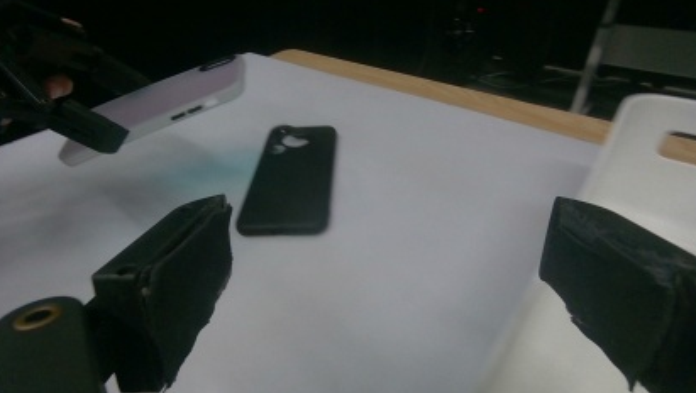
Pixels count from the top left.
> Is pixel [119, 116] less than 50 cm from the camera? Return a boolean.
True
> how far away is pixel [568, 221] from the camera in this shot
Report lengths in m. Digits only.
0.082
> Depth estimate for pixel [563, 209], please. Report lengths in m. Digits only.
0.084
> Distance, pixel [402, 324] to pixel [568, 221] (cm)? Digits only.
16.9
